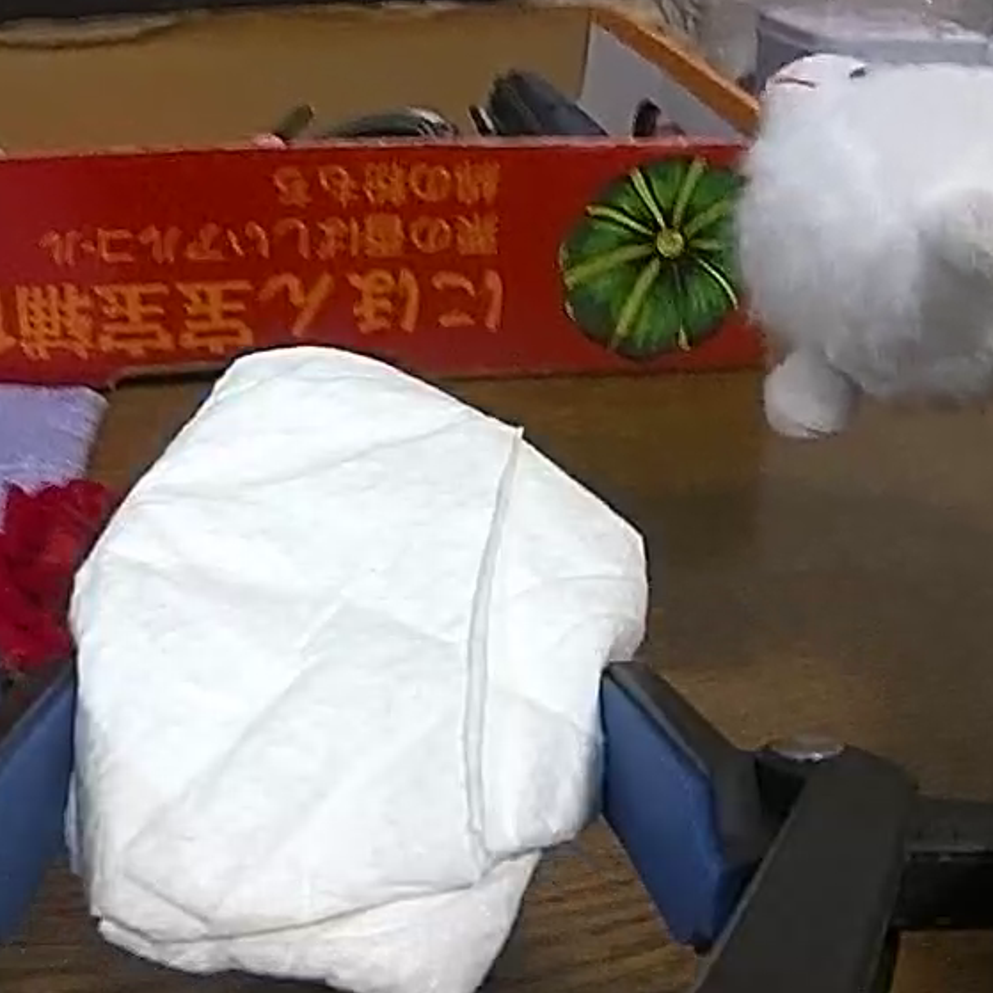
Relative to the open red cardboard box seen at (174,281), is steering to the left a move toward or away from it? toward
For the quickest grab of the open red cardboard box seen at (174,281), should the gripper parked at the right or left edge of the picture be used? left
